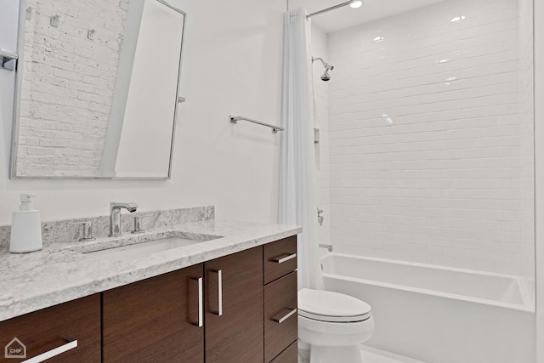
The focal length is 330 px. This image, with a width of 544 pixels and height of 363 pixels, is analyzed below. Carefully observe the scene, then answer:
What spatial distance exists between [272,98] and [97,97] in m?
1.36

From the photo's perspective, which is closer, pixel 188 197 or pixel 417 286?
pixel 188 197

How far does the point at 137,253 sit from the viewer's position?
4.24 feet

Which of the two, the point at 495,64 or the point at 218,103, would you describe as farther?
the point at 495,64

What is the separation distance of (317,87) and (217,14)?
5.08 feet

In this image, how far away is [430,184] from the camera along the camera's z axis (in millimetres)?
2928

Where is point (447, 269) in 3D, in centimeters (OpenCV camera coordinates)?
(140, 71, 265)

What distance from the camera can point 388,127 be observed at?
10.3 ft

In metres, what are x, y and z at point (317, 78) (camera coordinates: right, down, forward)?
(0.45, -1.01, 3.27)

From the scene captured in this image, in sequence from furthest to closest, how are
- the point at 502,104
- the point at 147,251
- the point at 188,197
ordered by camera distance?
the point at 502,104, the point at 188,197, the point at 147,251

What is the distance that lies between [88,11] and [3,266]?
96 cm

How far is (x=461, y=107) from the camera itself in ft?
9.20

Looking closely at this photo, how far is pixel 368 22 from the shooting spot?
3.24m

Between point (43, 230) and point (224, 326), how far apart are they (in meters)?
0.69

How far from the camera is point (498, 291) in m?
2.47

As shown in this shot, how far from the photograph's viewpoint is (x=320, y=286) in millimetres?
2361

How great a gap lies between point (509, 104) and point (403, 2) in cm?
124

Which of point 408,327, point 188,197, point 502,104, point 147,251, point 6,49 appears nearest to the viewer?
point 6,49

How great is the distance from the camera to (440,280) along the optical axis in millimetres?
2674

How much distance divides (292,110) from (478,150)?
159 cm

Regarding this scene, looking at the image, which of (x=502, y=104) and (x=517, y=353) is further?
(x=502, y=104)

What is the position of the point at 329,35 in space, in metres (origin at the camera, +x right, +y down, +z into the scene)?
(0.60, -1.53, 3.48)

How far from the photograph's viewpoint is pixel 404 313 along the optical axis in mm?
2227
